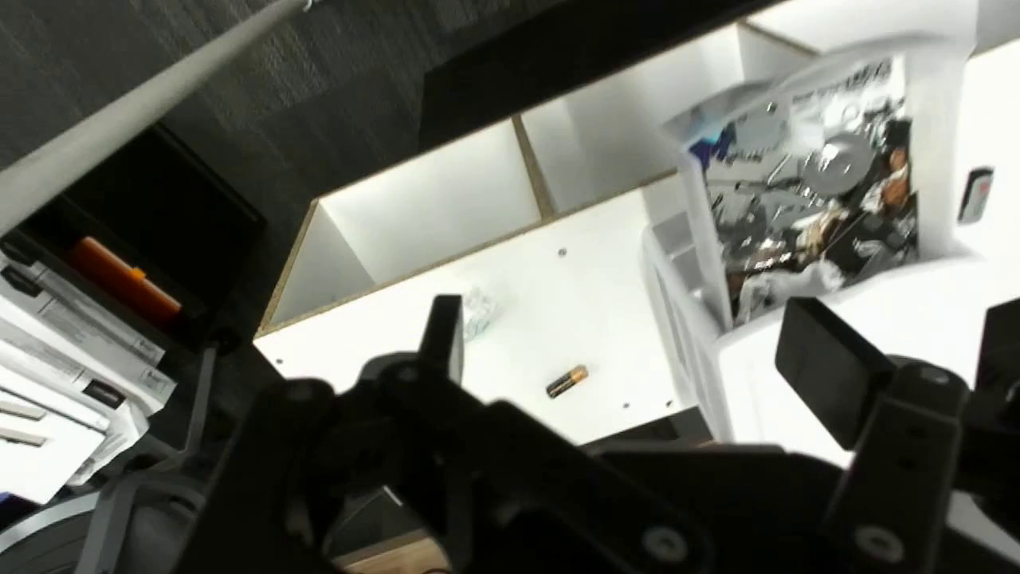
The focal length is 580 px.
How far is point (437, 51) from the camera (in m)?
1.15
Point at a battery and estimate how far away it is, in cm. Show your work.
Position in the image: (566, 380)
Endpoints: (547, 394), (586, 368)
Apparent size = √((586 - 547)² + (394 - 368)²) = 47 px
Actual size ≈ 4.8 cm
Depth = focal length · actual size / apparent size = 580 · 4.8 / 47 = 59.2 cm
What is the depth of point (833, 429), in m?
0.13
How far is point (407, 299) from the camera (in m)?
0.54
